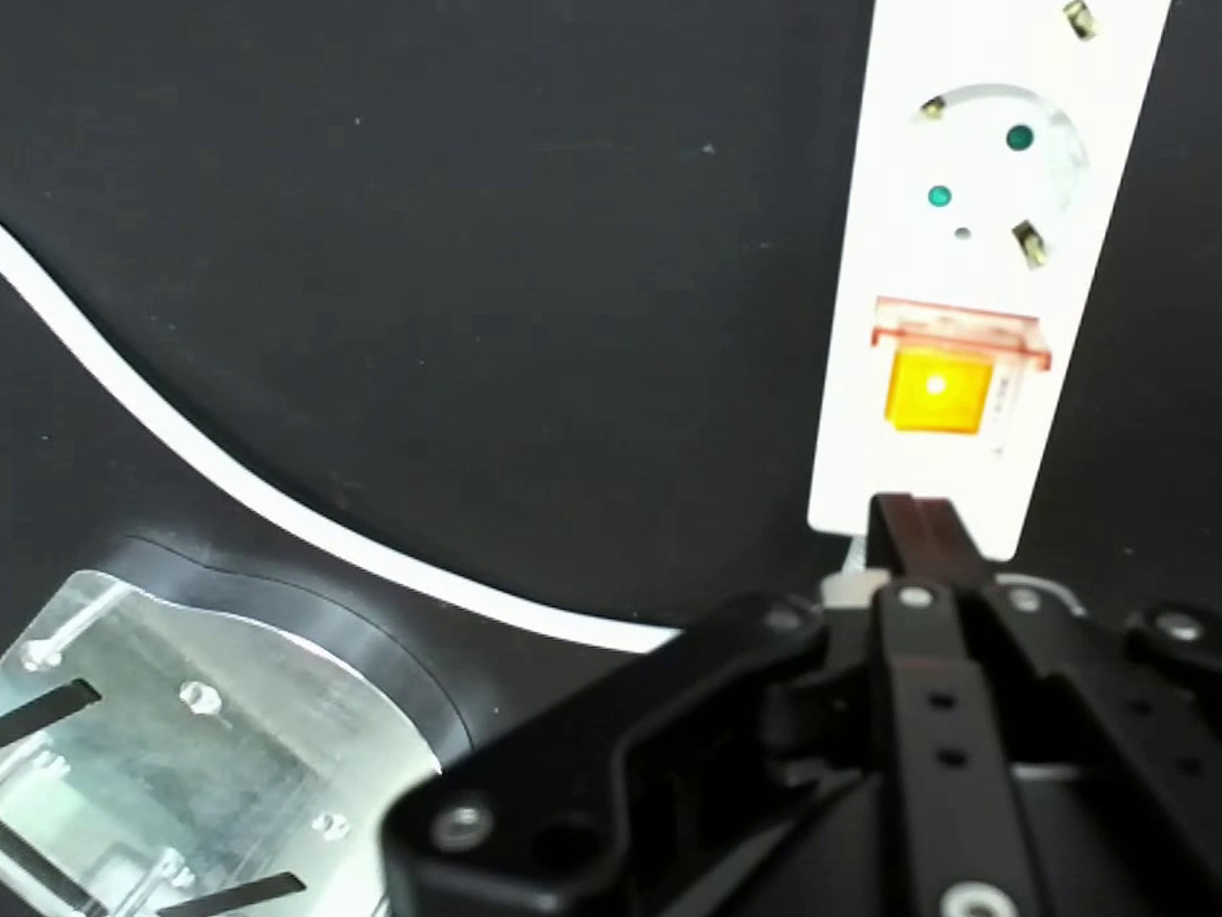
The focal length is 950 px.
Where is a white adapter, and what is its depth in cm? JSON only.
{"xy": [1008, 60], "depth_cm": 17.7}
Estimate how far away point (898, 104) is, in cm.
18.3
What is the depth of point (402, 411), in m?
0.28
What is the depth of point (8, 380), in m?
0.31
